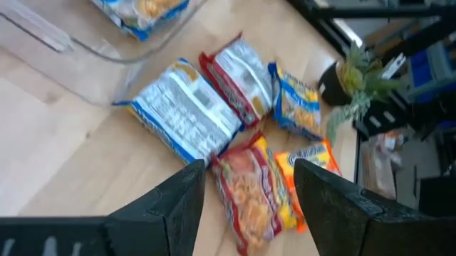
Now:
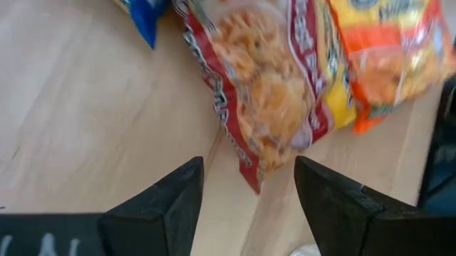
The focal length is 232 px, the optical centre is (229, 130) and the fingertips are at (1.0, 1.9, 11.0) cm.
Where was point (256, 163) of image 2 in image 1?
[246, 245]
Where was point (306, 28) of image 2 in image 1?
[268, 182]
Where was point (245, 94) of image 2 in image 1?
[242, 210]
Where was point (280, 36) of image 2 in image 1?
[257, 185]
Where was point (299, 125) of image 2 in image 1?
[266, 226]
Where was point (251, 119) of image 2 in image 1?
[245, 222]
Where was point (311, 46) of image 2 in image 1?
[270, 190]
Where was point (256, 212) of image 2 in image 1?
out of view
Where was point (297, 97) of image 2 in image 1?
[265, 212]
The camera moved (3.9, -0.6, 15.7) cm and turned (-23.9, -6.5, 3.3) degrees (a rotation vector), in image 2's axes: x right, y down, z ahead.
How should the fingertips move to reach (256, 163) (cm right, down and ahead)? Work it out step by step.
Same point in image 1: (246, 245)
Lens distortion: small, but the shift is too small to rely on once the turn is undone
Estimated depth ≈ 12.0 cm
Right of the camera = (x − centre x) × depth / focal length = (256 − 229) × 12.0 / 232 = 1.4 cm
Down from the camera = (y − centre y) × depth / focal length = (163 − 130) × 12.0 / 232 = 1.7 cm
Offset = (right, down, depth) − fingertips = (1.4, 1.7, 12.0) − (1.0, 1.9, 11.0) = (0.4, -0.2, 1.0) cm
Would the fingertips close on that exact spot? maybe
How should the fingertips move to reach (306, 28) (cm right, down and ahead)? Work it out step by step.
Same point in image 1: (268, 182)
Lens distortion: small
Corrected for the turn = (268, 182) rotated by (23.9, 6.5, -3.3) degrees = (296, 81)
Parallax in y = 81 − 28 = 53 px
Pixels from centre = 81 − 130 = -49 px
Depth = (focal length × move down − pixels from centre × move ahead) / parallax = (232 × (-0.6) − (-49) × 15.7) / 53 = (-139.2 − (-769.3)) / 53 = 630.1 / 53 = 11.9 cm
Right of the camera = (x − centre x) × depth / focal length = (306 − 229) × 11.9 / 232 = 3.9 cm
Down from the camera = (y − centre y) × depth / focal length = (28 − 130) × 11.9 / 232 = -5.2 cm
Offset = (right, down, depth) − fingertips = (3.9, -5.2, 11.9) − (1.0, 1.9, 11.0) = (2.9, -7.1, 0.9) cm
Would the fingertips close on that exact spot? no
